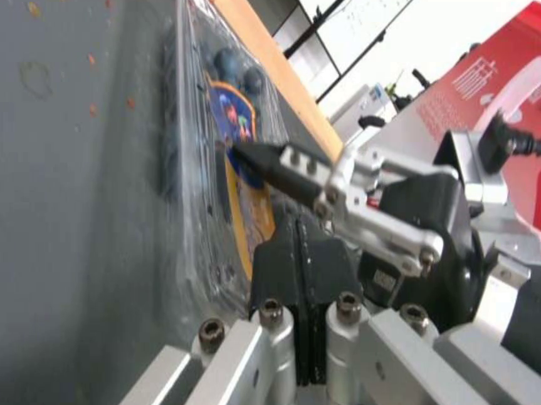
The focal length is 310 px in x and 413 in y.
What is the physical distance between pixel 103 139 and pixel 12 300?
6.7 cm

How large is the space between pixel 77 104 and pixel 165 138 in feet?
0.168

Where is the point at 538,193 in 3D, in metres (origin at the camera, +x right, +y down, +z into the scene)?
(0.244, -0.006, 0.273)

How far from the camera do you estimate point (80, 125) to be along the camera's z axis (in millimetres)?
126

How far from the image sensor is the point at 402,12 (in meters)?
2.536

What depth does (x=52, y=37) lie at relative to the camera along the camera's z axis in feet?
0.446

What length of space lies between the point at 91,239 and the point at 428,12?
122.15 inches

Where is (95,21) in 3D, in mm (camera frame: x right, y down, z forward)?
(-97, -75, 167)

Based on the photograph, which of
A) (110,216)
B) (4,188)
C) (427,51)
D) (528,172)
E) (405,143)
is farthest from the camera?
(427,51)

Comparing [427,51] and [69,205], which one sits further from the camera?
[427,51]

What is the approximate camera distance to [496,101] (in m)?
0.303

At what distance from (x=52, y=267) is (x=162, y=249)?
0.156 ft

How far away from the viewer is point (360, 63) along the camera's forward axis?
2.753m

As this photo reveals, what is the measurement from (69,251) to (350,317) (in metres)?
0.092

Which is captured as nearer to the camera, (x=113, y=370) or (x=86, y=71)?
(x=113, y=370)

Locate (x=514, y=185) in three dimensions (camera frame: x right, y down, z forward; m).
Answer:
(0.231, -0.012, 0.284)

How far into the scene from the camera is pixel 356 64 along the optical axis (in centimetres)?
272.7

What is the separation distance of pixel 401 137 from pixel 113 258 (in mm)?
372

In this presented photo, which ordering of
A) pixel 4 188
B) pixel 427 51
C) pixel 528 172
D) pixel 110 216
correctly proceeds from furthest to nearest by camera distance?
pixel 427 51, pixel 528 172, pixel 110 216, pixel 4 188

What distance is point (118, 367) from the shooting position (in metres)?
0.097

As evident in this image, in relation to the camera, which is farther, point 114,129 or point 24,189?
point 114,129

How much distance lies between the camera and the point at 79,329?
0.092 metres

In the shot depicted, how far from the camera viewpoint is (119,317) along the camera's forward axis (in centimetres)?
10.4
